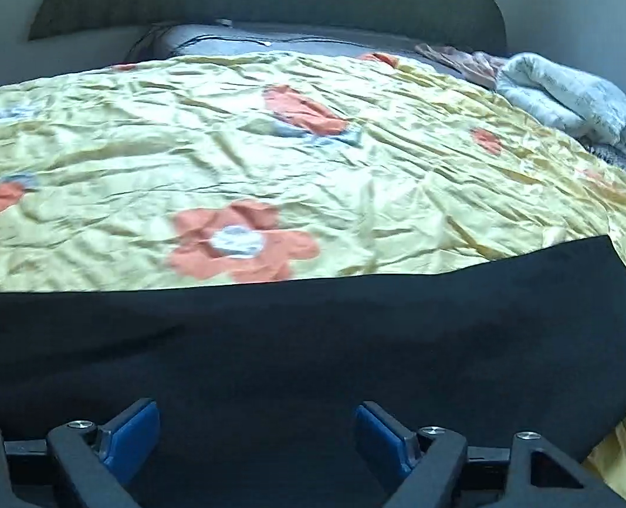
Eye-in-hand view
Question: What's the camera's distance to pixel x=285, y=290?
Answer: 233 mm

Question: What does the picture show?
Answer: A gripper with blue-padded jaws is held open over a black cloth on a bed with wrinkled yellow floral bedding, with more folded fabric at the far right.

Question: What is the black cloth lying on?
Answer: The yellow floral bedding

